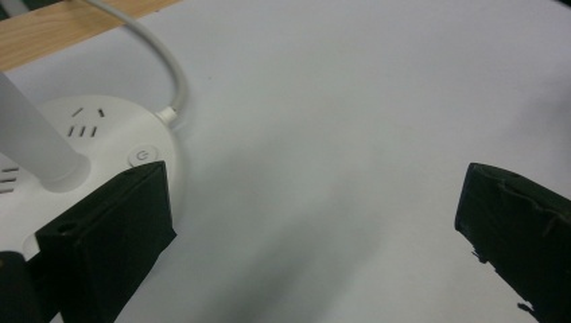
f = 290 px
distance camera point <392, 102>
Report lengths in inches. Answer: 9.9 inches
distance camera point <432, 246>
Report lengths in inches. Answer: 7.6 inches
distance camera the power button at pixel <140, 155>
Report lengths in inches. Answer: 6.7 inches
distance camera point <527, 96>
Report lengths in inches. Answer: 10.8 inches
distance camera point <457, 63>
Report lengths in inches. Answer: 11.4 inches
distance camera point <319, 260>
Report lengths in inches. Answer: 7.1 inches
